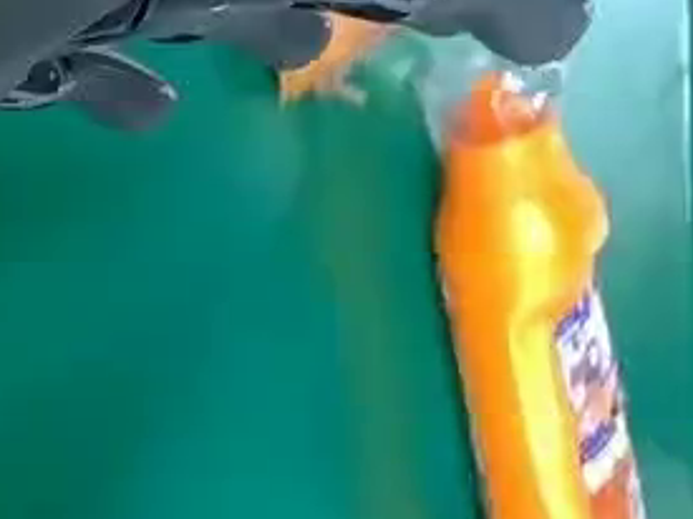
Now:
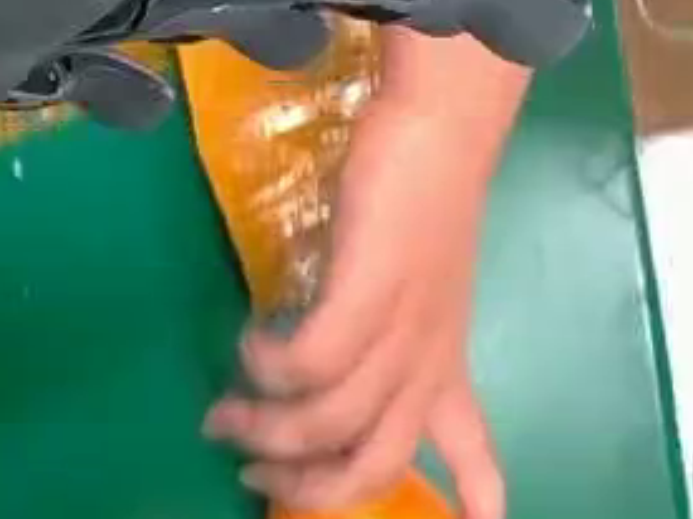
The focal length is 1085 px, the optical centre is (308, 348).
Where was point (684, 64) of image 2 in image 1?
out of view
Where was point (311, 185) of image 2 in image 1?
out of view
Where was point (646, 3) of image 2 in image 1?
out of view
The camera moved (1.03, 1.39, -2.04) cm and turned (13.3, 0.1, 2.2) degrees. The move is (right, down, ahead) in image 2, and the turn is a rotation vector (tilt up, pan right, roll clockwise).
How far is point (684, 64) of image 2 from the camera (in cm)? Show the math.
Same point in image 1: out of view, so can't triangulate
Estimated depth ≈ 73.6 cm
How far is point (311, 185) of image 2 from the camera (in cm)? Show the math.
Same point in image 1: out of view, so can't triangulate
Estimated depth ≈ 44.5 cm
